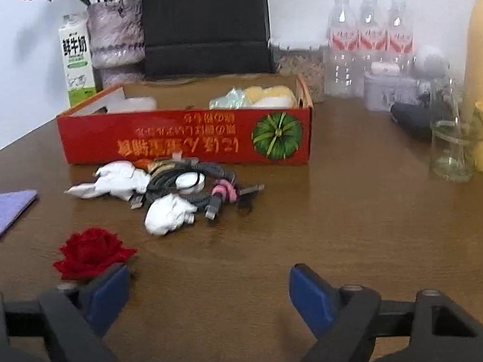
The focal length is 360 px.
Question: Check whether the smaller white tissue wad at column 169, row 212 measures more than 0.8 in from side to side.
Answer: Yes.

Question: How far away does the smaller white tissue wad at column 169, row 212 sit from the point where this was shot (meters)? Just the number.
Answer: 0.302

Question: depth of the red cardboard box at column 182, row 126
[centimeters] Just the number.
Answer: 41.6

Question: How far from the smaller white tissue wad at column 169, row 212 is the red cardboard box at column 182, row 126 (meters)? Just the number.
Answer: 0.147

